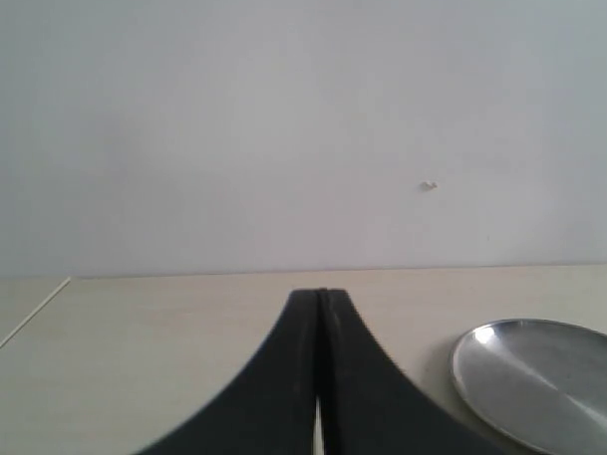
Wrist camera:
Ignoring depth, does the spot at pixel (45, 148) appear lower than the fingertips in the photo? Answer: No
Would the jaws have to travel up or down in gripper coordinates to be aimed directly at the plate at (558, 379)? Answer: Down
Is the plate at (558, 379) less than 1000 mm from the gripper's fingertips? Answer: Yes
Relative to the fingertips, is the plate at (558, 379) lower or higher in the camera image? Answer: Lower
